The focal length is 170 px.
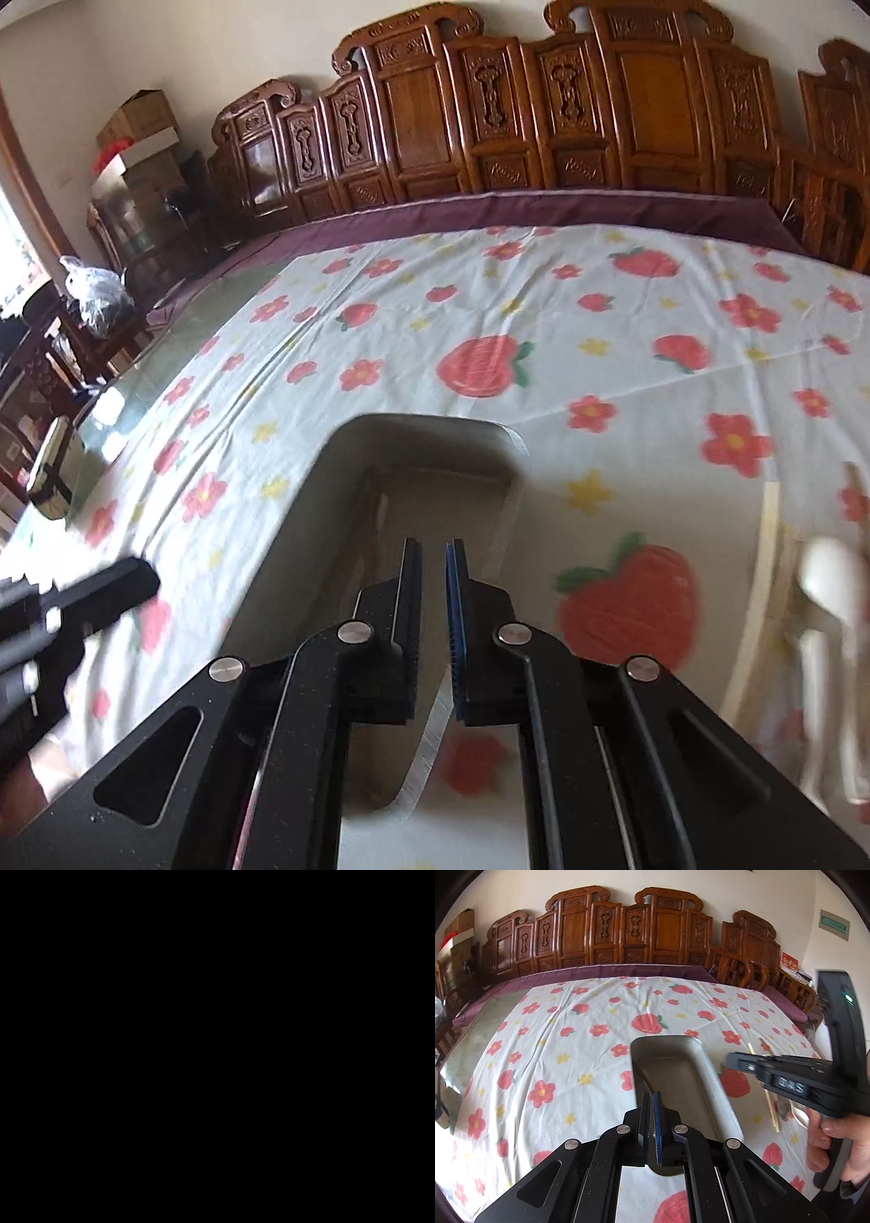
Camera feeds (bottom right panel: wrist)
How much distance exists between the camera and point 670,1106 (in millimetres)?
246

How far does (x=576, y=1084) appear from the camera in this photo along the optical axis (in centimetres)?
25.5

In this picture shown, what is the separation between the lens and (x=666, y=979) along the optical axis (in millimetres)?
591

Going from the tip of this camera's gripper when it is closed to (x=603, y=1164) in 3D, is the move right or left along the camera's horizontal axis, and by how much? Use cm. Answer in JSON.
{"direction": "left", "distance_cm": 1.9}

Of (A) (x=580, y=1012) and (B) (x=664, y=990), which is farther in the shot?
(B) (x=664, y=990)

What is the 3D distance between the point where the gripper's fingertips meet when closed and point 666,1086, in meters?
0.142

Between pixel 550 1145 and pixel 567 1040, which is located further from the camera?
pixel 567 1040

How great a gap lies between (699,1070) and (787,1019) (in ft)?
1.867

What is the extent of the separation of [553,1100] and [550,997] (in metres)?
0.386

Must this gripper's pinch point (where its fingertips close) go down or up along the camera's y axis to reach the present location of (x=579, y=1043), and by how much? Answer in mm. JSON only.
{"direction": "up", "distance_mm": 59}

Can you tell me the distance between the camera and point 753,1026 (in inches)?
17.02

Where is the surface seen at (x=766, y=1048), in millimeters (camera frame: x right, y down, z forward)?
(301, -17, 367)

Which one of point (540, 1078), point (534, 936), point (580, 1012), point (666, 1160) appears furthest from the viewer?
point (534, 936)

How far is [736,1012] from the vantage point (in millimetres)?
473

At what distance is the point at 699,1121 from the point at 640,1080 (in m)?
0.115

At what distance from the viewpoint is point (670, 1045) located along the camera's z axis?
28.8cm

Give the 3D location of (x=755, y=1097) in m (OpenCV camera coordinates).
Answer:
(0.195, 0.080, 0.264)

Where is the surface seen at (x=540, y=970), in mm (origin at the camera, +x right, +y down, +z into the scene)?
(-882, -664, 967)

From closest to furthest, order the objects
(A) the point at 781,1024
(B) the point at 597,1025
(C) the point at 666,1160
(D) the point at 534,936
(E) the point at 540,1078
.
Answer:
(C) the point at 666,1160 → (E) the point at 540,1078 → (B) the point at 597,1025 → (A) the point at 781,1024 → (D) the point at 534,936

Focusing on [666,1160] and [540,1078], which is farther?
[540,1078]

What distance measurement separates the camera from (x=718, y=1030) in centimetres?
39.1

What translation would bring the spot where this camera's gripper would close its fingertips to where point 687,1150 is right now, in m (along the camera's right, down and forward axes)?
(0.016, 0.007, -0.067)

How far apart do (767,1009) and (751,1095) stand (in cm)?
47.5

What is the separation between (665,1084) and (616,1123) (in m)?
0.102

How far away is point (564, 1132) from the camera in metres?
0.197

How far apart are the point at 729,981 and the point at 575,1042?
935 mm

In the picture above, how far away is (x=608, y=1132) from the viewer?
7.4 centimetres
